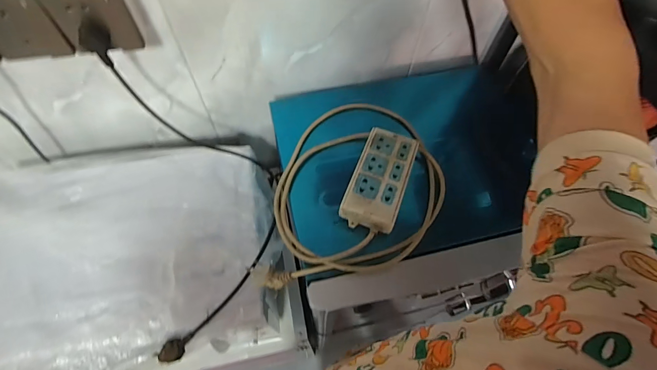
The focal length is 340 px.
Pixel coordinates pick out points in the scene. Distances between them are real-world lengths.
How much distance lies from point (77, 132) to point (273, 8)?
43.9 cm

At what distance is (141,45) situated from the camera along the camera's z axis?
45.4cm

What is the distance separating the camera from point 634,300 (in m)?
0.177

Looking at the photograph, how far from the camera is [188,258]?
19.97 inches

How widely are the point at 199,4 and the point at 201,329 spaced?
0.465 m

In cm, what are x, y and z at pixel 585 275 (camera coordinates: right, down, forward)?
(14.9, 5.3, 19.7)

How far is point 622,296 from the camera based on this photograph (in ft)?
0.593

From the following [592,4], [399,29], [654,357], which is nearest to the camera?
[654,357]

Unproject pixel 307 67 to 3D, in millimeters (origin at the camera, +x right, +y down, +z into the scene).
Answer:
(-37, -208, 602)

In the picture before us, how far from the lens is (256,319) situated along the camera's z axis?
0.507 metres

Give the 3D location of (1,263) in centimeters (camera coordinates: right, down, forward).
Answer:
(-49.5, 11.9, 51.3)

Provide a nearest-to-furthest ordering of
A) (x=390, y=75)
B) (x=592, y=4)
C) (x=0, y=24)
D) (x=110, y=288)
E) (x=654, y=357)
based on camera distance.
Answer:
(x=654, y=357), (x=592, y=4), (x=0, y=24), (x=110, y=288), (x=390, y=75)

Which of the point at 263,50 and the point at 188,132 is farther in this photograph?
the point at 188,132

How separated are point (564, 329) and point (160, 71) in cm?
60.7

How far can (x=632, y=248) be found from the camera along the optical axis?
0.193m

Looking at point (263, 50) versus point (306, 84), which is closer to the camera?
point (263, 50)

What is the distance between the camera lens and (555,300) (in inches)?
8.12

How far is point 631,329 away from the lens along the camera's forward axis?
0.559 ft

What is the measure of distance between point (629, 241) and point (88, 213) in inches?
26.35

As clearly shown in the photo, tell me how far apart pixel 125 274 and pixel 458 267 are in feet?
2.920

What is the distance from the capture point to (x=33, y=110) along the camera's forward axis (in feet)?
1.864

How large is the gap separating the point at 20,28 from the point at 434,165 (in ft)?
1.845

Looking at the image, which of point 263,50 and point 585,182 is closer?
point 585,182
